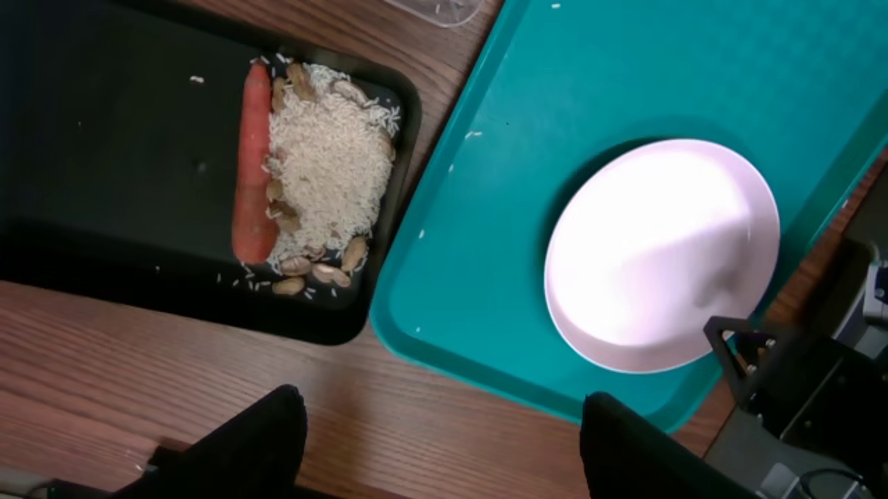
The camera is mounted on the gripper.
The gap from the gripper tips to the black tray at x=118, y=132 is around 31 cm.
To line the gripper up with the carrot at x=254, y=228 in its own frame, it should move 12 cm left and 4 cm down.
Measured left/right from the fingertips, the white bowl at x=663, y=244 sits 17 cm right.
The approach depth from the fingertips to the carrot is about 20 cm.
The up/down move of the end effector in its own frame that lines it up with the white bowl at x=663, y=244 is 8 cm down.
